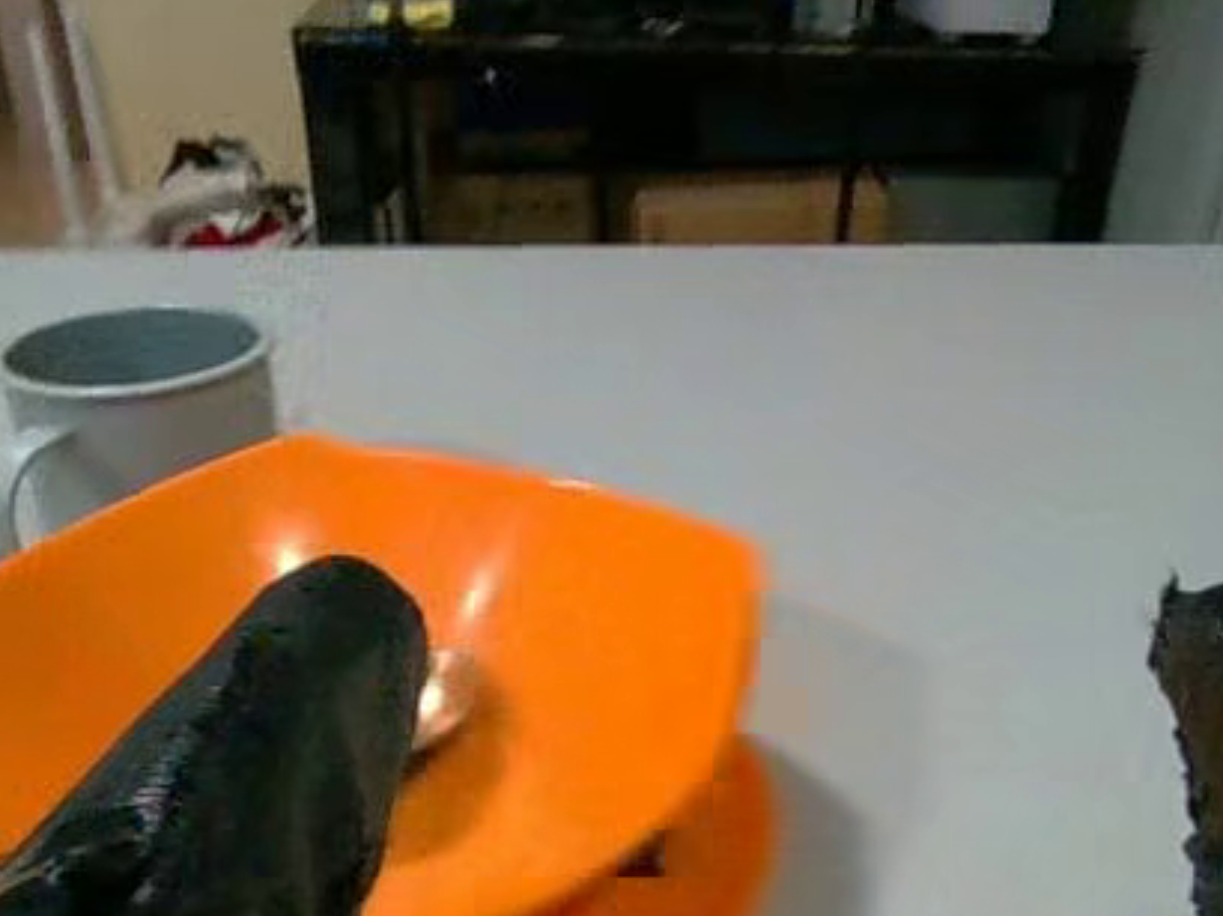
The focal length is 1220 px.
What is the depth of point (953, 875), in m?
0.289
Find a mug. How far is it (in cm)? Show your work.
Position in the image: (132, 395)
Endpoints: (2, 451), (263, 334)
Size in the image = √((263 - 2)² + (451 - 334)²) = 286 px
Physical size ≈ 8.7 cm
Distance from the camera = focal length · physical size / size in the image = 1220 · 8.7 / 286 = 37.1 cm
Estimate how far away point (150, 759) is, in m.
0.067
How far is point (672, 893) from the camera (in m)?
0.268
